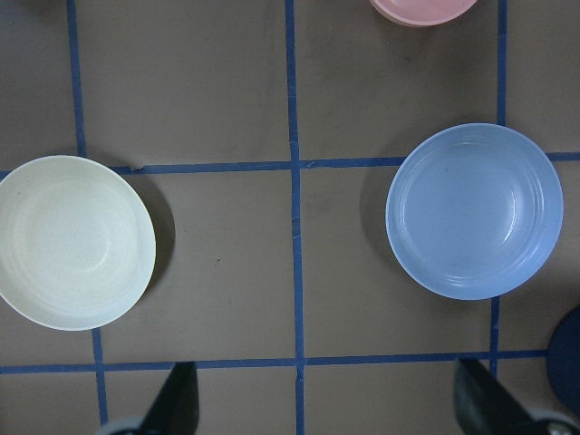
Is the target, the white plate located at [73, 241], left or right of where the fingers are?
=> left
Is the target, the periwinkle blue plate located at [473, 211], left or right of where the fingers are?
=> right
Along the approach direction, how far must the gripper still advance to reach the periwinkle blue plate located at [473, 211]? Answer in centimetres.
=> about 34.0 centimetres
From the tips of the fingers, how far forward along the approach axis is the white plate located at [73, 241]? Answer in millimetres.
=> about 337 millimetres
